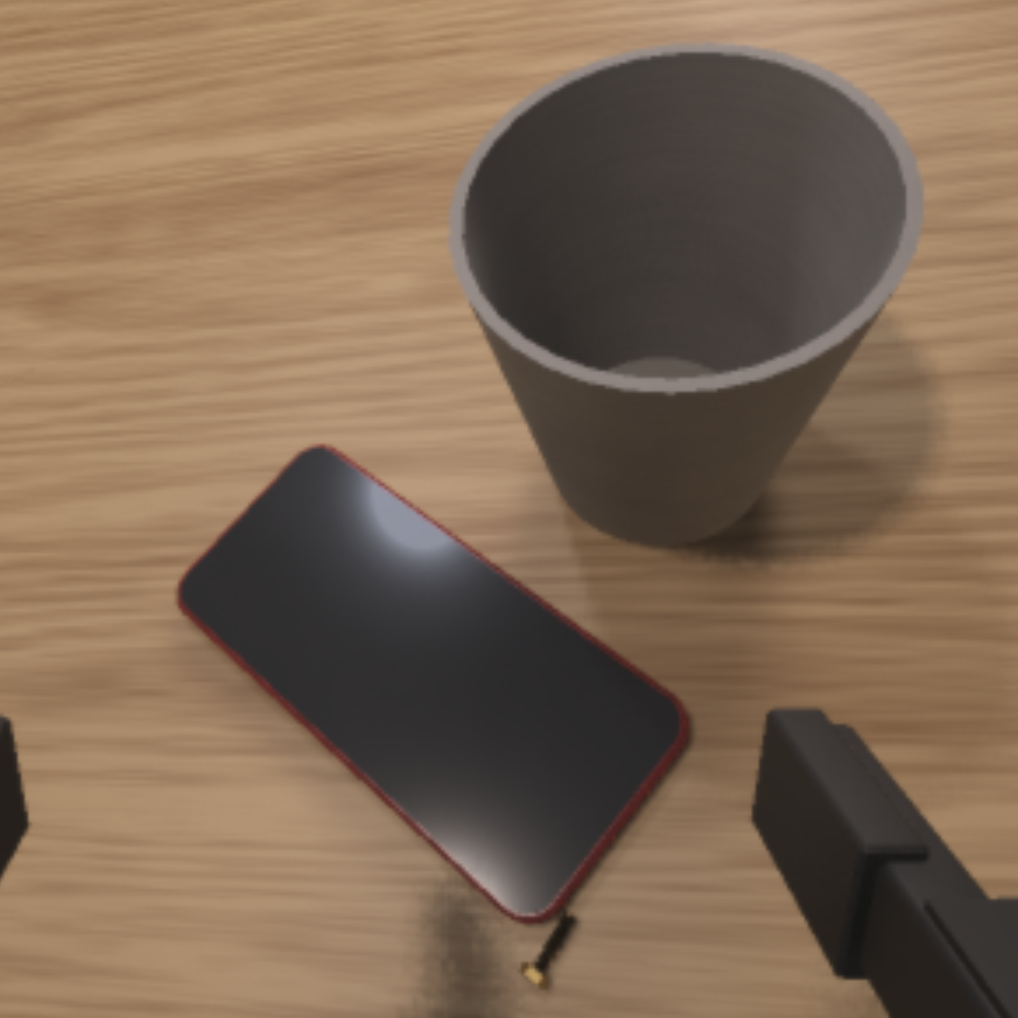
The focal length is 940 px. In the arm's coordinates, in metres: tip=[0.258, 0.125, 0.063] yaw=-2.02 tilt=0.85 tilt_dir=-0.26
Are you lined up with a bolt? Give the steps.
Bolt: pixel (547, 953)
Spot straight below the gripper: (514, 877)
Error right in the picture ≈ 0.006 m
Error up in the picture ≈ -0.017 m
Picture right, in the arm's axes = (cos(yaw), sin(yaw)) = (cos(-2.02), sin(-2.02)) = (-0.434, -0.901)
Picture up, in the arm's axes = (-sin(yaw), cos(yaw)) = (0.901, -0.434)
Move = error right × picture right + error up × picture up = 0.006 × (-0.434, -0.901) + (-0.017) × (0.901, -0.434) = (-0.018, 0.002) m
New position = tip + move = (0.258, 0.125) + (-0.018, 0.002) = (0.240, 0.127) m
Distance to move = √((-0.018)² + 0.002²) = 0.018 m
Lined up (within 0.02 m)? 0.018 < 0.02, so yes
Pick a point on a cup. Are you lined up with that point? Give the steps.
Cup: pixel (680, 271)
Spot straight below the gripper: (514, 877)
Error right in the picture ≈ 0.059 m
Error up in the picture ≈ 0.151 m
Picture right, in the arm's axes = (cos(yaw), sin(yaw)) = (cos(-2.02), sin(-2.02)) = (-0.434, -0.901)
Picture up, in the arm's axes = (-sin(yaw), cos(yaw)) = (0.901, -0.434)
Move = error right × picture right + error up × picture up = 0.059 × (-0.434, -0.901) + 0.151 × (0.901, -0.434) = (0.110, -0.119) m
New position = tip + move = (0.258, 0.125) + (0.110, -0.119) = (0.368, 0.006) m
Distance to move = √(0.110² + (-0.119)²) = 0.162 m
Lined up (within 0.02 m)? 0.162 ≥ 0.02, so no
